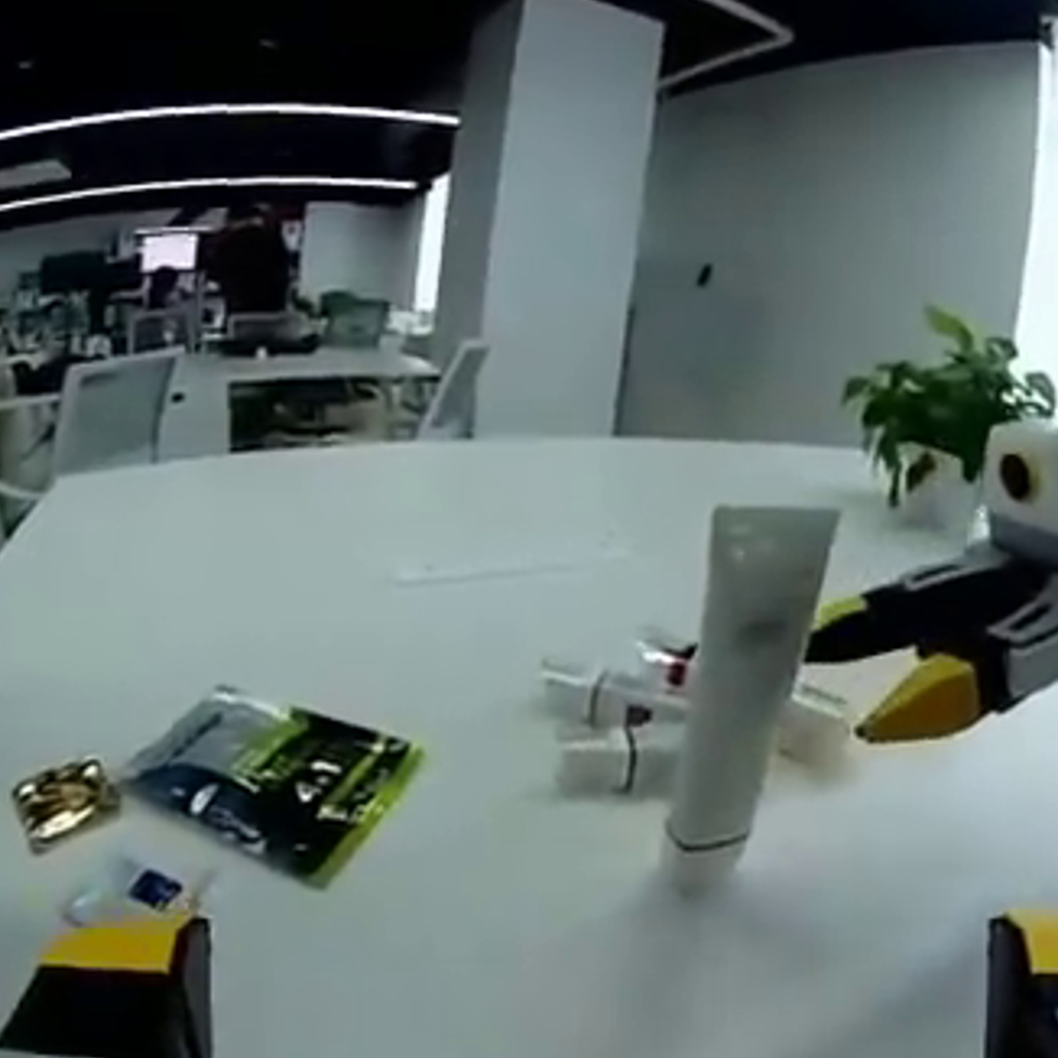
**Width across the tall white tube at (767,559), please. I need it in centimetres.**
Roughly 4.1 cm

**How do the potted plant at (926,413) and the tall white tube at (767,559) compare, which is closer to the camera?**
The tall white tube

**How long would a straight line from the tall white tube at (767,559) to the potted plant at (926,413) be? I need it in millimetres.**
Roughly 892 mm

